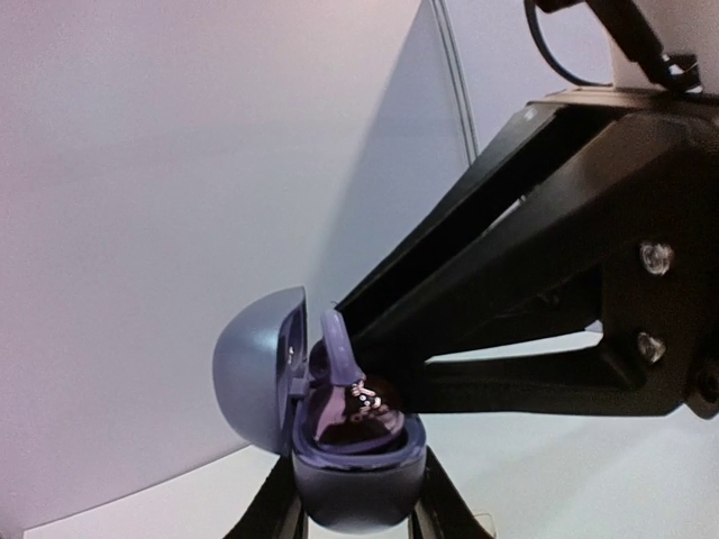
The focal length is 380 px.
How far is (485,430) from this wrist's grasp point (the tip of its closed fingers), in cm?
50.9

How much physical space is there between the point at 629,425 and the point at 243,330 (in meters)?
0.586

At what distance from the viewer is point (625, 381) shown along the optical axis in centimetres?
6.5

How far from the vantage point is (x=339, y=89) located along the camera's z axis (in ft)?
2.220

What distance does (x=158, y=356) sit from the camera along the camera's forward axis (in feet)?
1.646

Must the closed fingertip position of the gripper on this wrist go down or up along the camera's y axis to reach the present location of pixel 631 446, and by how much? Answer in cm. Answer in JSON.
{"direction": "down", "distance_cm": 19.3}

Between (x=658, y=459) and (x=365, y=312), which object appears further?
(x=658, y=459)

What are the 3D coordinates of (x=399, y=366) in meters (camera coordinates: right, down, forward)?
(0.008, 0.020, 0.071)

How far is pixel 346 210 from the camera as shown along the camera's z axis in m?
0.701

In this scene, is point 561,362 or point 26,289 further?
point 26,289

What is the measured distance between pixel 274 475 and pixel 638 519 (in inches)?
17.41

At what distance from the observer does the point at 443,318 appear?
0.066 m

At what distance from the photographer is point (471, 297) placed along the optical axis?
0.063 m

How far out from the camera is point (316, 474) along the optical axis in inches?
2.38

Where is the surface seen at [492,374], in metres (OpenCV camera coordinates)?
(0.026, 0.021, 0.069)

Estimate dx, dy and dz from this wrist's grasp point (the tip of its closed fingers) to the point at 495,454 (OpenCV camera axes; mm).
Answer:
(191, 209, 366)

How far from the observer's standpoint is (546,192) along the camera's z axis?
0.060m

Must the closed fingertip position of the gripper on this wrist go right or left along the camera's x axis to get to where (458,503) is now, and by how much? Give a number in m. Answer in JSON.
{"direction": "right", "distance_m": 0.021}

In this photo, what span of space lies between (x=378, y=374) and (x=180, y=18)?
0.643 m

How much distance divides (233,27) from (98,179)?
332 millimetres

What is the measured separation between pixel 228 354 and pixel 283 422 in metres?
0.018

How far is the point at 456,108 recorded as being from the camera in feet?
2.960

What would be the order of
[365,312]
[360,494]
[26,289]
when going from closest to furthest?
[360,494] < [365,312] < [26,289]

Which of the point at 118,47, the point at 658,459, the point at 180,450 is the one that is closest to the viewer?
the point at 658,459

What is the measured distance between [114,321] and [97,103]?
1.021 feet

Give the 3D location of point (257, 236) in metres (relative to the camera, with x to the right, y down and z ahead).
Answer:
(-0.157, -0.044, 0.597)

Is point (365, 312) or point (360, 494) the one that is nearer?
point (360, 494)
